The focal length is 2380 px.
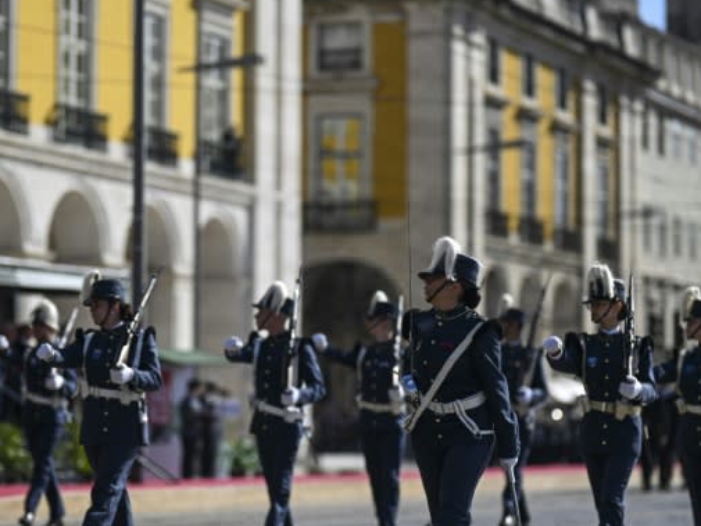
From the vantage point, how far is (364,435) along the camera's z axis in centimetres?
2049

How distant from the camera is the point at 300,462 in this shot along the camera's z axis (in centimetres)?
4129

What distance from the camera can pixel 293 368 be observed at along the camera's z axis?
61.5 ft

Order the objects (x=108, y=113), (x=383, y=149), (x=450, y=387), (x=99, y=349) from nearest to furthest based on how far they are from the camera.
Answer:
(x=450, y=387) → (x=99, y=349) → (x=108, y=113) → (x=383, y=149)

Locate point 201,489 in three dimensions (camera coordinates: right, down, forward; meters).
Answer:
(-1.80, 2.74, 28.77)

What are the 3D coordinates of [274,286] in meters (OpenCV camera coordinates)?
(-0.59, 0.18, 18.42)

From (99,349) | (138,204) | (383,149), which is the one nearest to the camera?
(99,349)

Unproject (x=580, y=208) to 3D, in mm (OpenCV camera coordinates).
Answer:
(6724, -1580, 69364)

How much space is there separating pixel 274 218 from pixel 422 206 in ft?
40.2

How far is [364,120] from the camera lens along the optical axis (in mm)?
60952

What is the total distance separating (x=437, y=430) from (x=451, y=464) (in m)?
0.21

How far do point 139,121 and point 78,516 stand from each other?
6445mm

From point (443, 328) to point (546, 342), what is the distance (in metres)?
1.32

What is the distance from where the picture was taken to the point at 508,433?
43.9ft

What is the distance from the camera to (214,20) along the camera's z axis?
150 feet

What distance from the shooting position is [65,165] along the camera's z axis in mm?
40381

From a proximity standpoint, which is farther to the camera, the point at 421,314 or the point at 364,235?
the point at 364,235

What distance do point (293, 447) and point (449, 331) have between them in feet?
17.1

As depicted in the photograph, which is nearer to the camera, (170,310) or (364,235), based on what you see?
(170,310)

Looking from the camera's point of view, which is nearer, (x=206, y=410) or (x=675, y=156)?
(x=206, y=410)

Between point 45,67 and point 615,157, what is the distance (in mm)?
35317

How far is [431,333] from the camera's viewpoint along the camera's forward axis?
1348cm

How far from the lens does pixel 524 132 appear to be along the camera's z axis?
2561 inches
